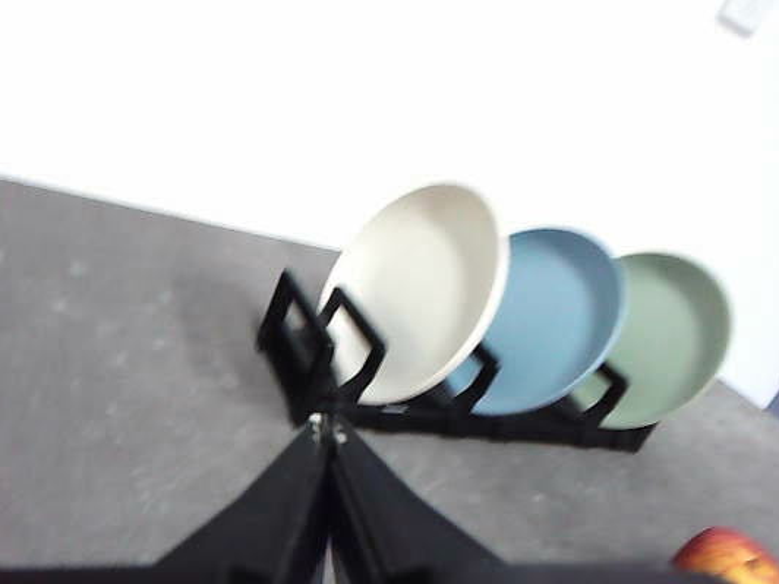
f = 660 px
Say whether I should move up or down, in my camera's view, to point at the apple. Down
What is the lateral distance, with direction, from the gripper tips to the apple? 26.4 cm to the right
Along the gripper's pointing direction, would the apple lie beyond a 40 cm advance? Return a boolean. False
